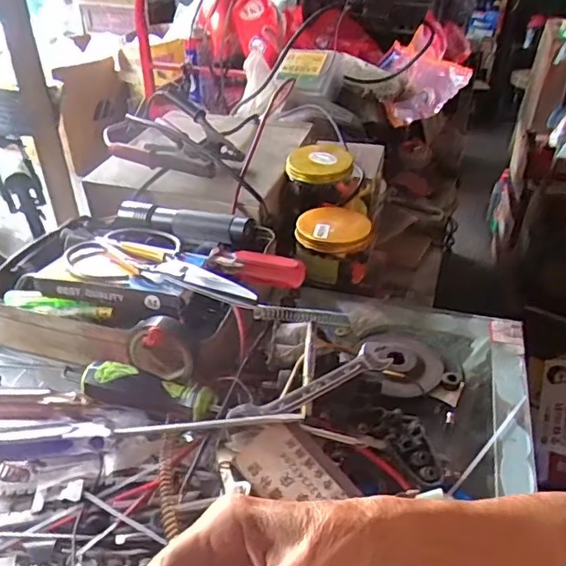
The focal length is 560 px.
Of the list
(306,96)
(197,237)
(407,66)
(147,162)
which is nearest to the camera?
(197,237)

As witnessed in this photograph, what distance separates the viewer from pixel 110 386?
43.3 centimetres

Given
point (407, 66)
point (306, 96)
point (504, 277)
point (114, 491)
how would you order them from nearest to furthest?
point (114, 491)
point (306, 96)
point (407, 66)
point (504, 277)

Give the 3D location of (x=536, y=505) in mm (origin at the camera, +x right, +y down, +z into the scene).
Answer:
(157, 138, 346)

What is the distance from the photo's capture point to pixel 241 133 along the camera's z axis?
2.730 feet

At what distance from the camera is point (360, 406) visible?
465 mm

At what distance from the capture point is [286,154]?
761mm

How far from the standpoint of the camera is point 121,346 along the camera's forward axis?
483 millimetres

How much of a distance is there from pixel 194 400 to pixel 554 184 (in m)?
2.231

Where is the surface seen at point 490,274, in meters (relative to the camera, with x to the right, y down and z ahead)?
(0.657, -0.026, 1.761)

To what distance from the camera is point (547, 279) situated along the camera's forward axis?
5.614 ft

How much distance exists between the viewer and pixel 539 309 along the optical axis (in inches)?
65.13

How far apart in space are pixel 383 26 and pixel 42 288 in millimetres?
1109

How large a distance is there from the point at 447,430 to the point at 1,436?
0.349 metres

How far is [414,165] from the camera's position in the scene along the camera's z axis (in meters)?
1.131

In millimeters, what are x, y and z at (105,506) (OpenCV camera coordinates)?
(-121, 153, 381)

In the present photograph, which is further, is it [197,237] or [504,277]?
[504,277]

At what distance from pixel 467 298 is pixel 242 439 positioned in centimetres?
139.8

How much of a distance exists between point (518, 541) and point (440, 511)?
5.2 centimetres

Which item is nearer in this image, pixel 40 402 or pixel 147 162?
pixel 40 402

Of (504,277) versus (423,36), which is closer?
(423,36)

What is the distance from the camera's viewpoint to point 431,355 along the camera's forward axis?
52.8 cm

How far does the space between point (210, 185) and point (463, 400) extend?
368mm
